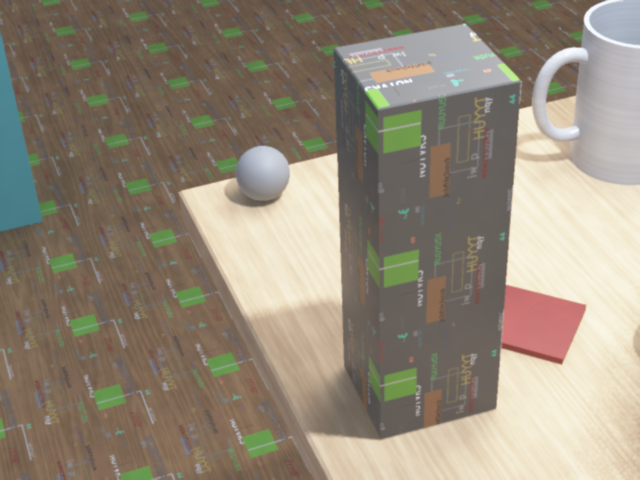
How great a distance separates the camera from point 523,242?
80.0cm

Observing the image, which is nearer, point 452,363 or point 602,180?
point 452,363

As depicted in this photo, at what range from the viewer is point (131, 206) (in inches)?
85.13

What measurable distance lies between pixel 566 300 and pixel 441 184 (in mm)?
214

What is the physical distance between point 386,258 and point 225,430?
115.7cm

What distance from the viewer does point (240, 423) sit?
5.586 feet

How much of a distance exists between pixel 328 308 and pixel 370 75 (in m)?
0.235

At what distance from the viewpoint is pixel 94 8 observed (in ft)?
9.369

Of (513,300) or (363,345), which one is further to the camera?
(513,300)

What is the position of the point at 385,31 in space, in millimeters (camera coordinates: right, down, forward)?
(153, -486, 2698)

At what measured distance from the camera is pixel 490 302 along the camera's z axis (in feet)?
2.037

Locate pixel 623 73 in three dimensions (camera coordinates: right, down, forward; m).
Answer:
(0.210, -0.115, 0.800)

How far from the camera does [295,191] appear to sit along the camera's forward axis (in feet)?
2.823

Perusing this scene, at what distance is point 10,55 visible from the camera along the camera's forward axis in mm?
2671

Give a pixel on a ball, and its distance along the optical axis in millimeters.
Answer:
[262, 173], 825 millimeters

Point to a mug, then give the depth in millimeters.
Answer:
[601,95], 820 millimeters

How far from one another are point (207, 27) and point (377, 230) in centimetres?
225.4

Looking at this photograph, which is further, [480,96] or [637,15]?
[637,15]

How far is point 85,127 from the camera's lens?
239.9 cm
